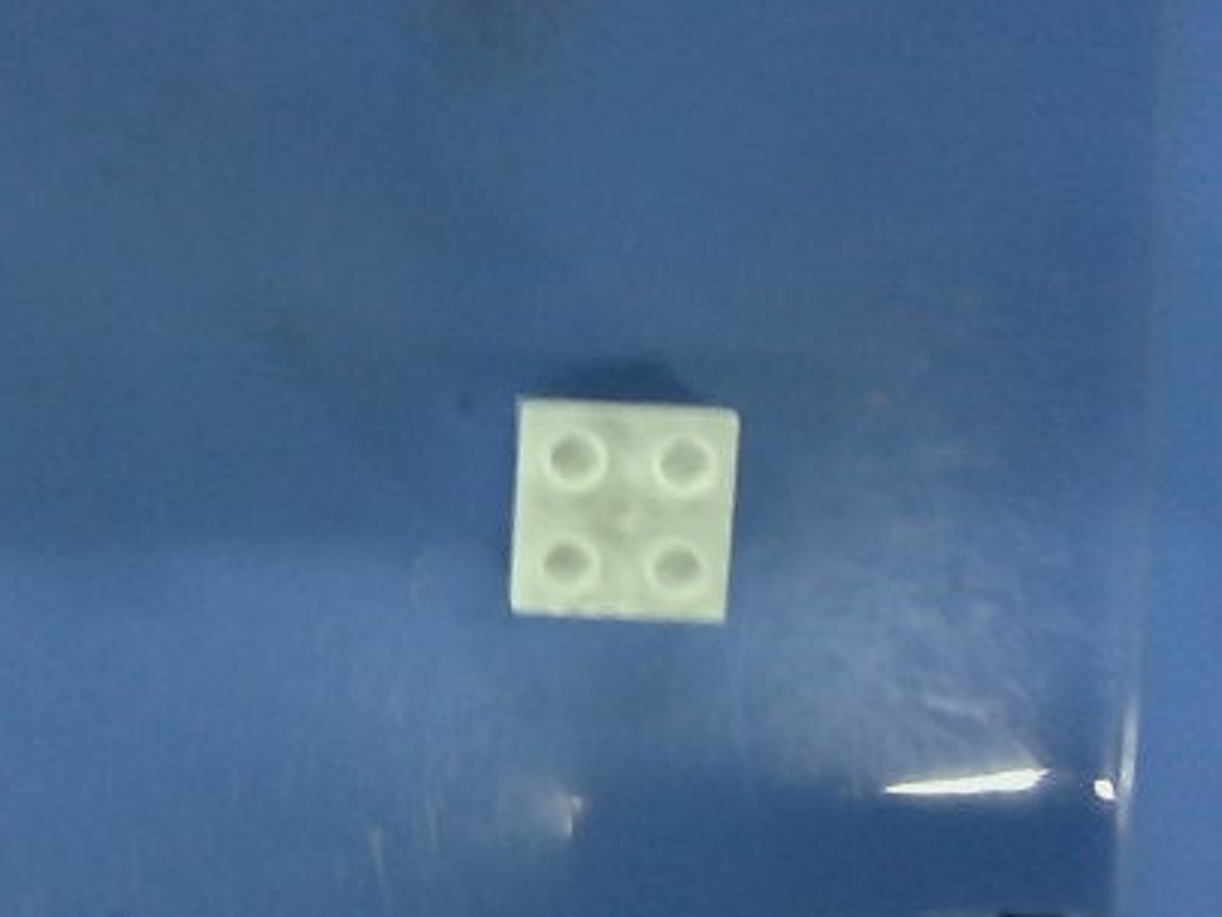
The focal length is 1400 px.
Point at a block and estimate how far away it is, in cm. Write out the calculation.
Position in the image: (621, 506)
Edge pixels: (619, 619), (629, 404)
Apparent span = sqrt((629 - 619)**2 + (619 - 404)**2) = 215 px
Real span ~ 3.2 cm
Distance from the camera = focal length * real span / apparent span = 1400 * 3.2 / 215 = 20.8 cm
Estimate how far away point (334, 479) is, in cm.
22.5
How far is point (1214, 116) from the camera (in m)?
0.213
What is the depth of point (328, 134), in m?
0.220
